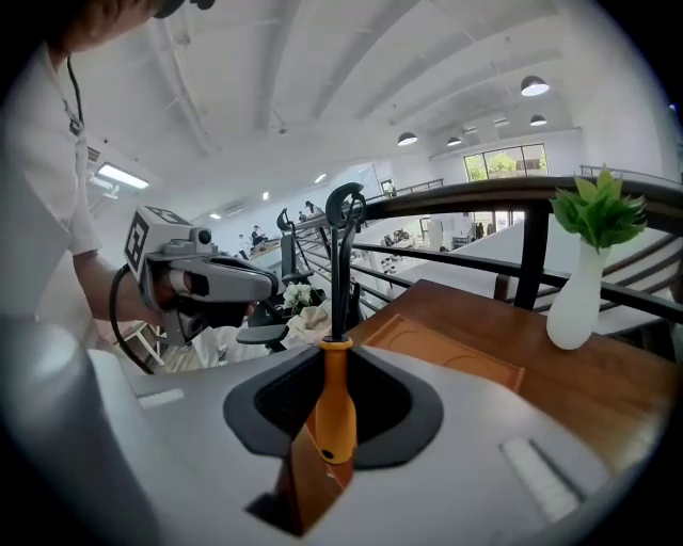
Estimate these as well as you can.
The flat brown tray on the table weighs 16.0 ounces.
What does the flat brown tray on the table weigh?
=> The flat brown tray weighs 16.0 ounces.
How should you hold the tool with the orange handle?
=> Grip it firmly by its handle.
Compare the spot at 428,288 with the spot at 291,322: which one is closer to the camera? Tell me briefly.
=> Looks like the spot at 428,288.
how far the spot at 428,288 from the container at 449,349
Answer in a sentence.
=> It's about 1.0 ft.
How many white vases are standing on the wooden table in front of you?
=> There is one white vase on the wooden table.
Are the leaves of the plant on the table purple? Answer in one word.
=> No
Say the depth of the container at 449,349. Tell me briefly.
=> Depth: 0.7 ft.
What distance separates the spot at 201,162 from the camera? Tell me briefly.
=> 9.1 ft or so.
